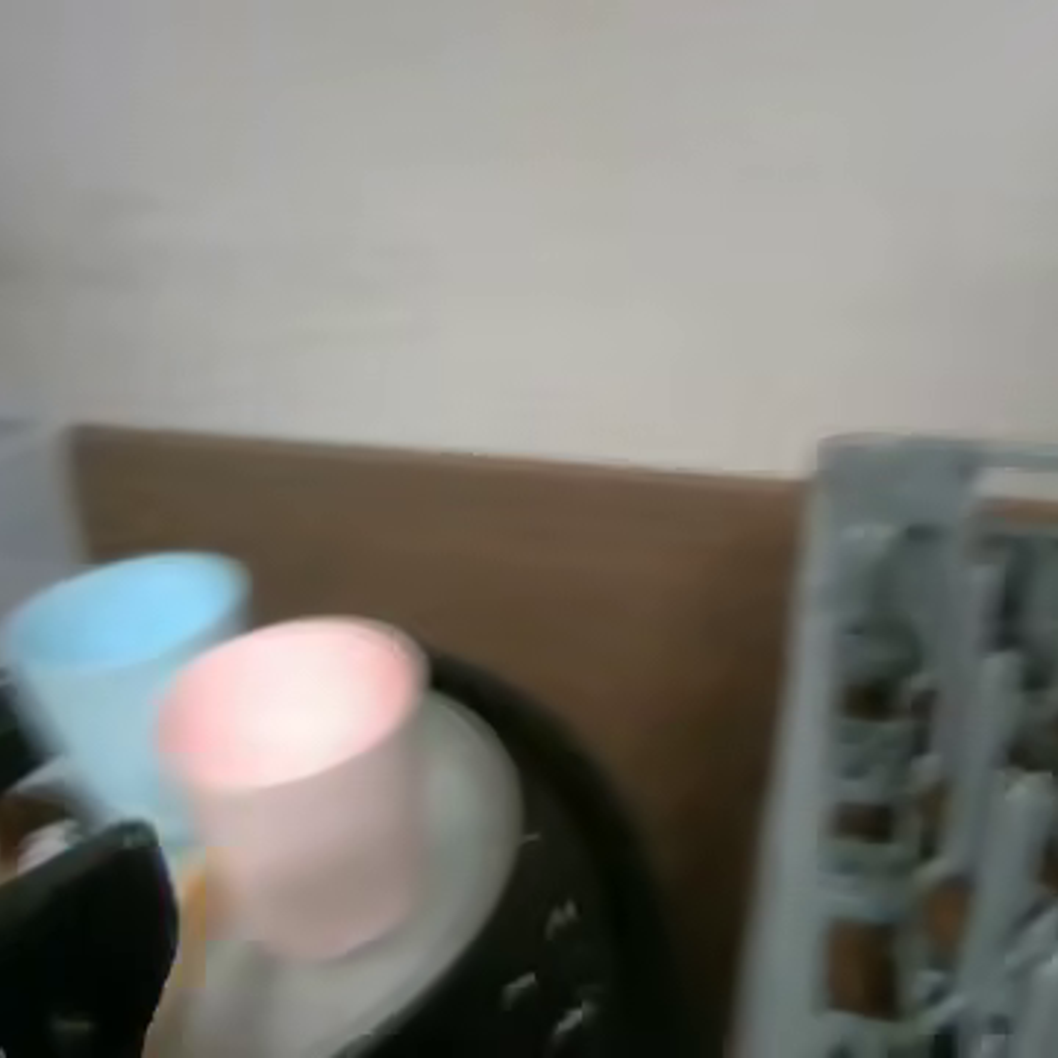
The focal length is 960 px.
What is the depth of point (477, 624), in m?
0.48
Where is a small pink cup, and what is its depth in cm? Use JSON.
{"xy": [292, 706], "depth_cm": 31.5}
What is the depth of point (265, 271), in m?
0.67
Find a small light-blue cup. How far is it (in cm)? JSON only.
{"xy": [104, 636], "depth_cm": 34.7}
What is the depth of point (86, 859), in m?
0.08
